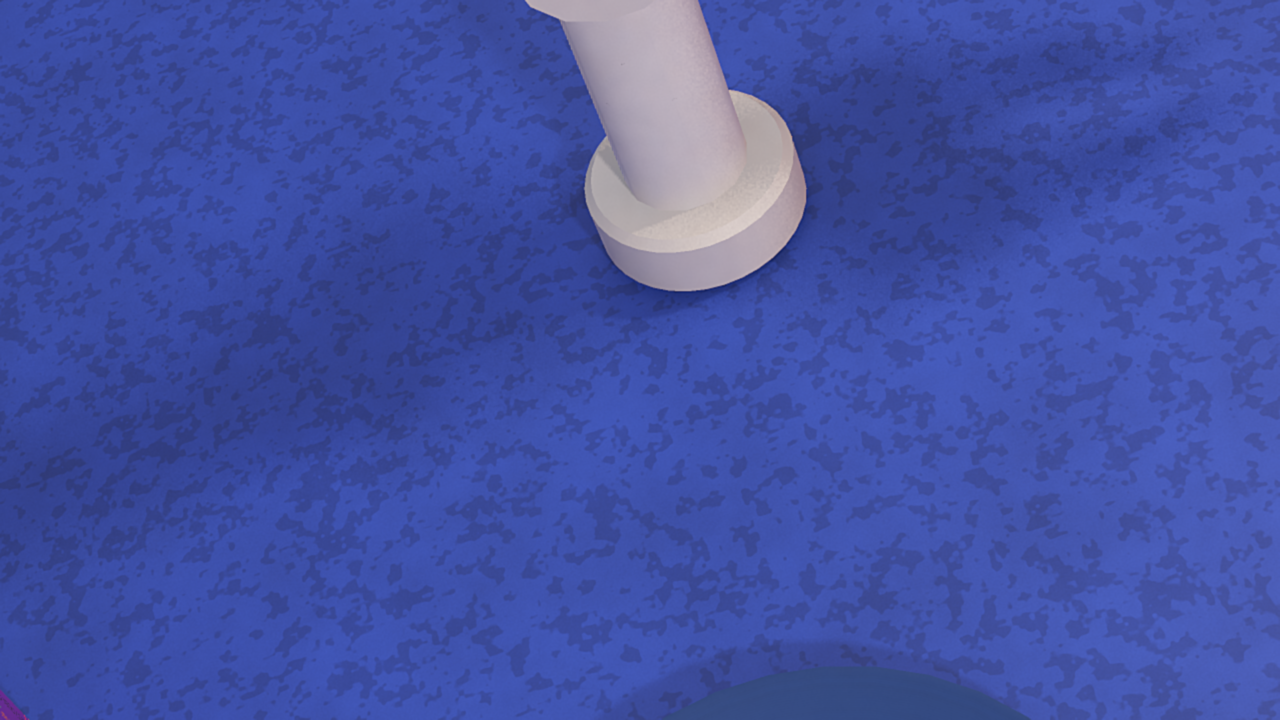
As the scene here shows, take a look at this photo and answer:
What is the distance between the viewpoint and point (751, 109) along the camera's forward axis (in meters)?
1.069

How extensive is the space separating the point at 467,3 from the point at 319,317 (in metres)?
0.200

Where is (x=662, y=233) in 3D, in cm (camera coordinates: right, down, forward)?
(1.0, -5.5, 103.8)

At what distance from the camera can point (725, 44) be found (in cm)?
114.8

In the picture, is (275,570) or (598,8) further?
(275,570)

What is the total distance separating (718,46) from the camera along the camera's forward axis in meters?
1.148

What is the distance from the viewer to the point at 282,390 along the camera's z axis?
1089 mm

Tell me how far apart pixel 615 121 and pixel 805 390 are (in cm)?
13.8

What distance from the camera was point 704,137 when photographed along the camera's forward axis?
1.016 metres

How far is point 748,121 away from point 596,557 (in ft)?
0.696

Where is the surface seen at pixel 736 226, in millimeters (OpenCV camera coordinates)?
(41, -57, 1032)

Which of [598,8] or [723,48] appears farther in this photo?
[723,48]

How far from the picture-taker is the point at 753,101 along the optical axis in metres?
1.071

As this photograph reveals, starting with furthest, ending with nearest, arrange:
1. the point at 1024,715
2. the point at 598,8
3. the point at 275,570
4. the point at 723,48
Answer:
the point at 723,48, the point at 275,570, the point at 598,8, the point at 1024,715

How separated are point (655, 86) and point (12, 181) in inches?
15.92

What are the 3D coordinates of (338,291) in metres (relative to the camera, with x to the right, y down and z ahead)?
(-0.140, -0.032, 1.117)

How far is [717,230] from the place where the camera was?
1.032 meters

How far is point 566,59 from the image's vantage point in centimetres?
117.0

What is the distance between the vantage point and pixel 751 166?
104.8cm

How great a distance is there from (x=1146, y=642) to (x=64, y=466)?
496 mm

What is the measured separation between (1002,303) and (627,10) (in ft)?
0.682

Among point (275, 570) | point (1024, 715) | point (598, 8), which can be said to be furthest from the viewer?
point (275, 570)
